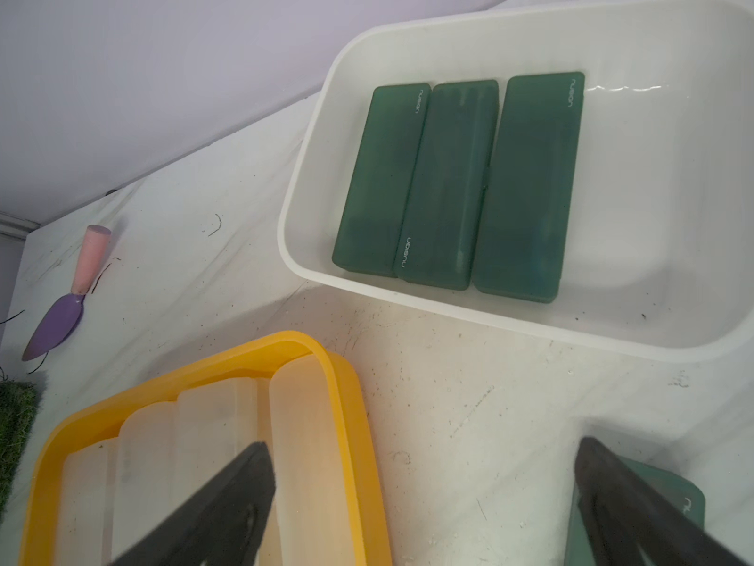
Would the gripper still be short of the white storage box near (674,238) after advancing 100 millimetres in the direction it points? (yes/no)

Yes.

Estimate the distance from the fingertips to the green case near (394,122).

314 millimetres.

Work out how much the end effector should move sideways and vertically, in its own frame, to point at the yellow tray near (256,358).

Left 145 millimetres; down 97 millimetres.

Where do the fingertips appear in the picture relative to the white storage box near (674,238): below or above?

Below.

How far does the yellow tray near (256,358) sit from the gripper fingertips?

234 millimetres.

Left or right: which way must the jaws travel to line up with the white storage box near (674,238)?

Right.

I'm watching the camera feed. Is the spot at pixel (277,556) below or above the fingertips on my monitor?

Below.

